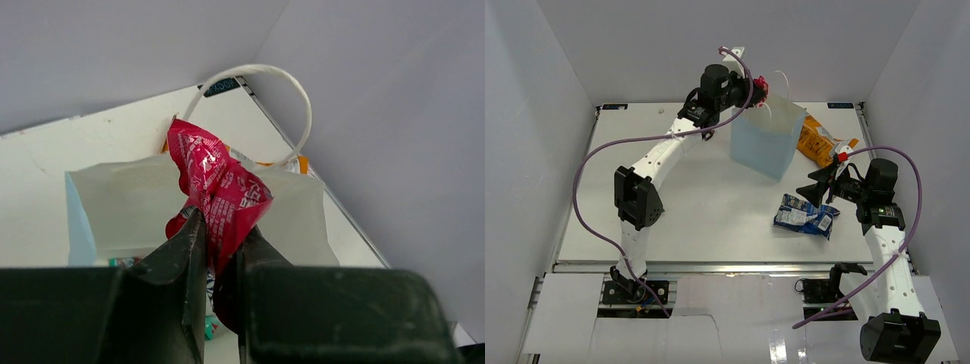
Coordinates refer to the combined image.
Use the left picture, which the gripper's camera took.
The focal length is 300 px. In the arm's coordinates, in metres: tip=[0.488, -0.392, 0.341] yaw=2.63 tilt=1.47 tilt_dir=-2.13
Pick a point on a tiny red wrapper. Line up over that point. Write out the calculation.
Tiny red wrapper: pixel (217, 186)
Spot straight below the gripper: (130, 313)
Gap right in the picture ≈ -0.016 m (as if seen from straight overhead; perspective puts the point's pixel right of the landing spot)
Gap up in the picture ≈ -0.001 m
Picture right, in the arm's axes = (cos(yaw), sin(yaw)) = (cos(2.63), sin(2.63)) = (-0.872, 0.490)
Picture up, in the arm's axes = (-sin(yaw), cos(yaw)) = (-0.490, -0.872)
Move = gap right * picture right + gap up * picture up = -0.016 * (-0.872, 0.490) + (-0.001) * (-0.490, -0.872) = (0.014, -0.007) m
Goal = tip + move = (0.488, -0.392) + (0.014, -0.007) = (0.502, -0.399) m
Length of the move = sqrt(0.014^2 + (-0.007)^2) = 0.016 m
Lined up already (within 0.02 m)? 0.016 < 0.02, so yes
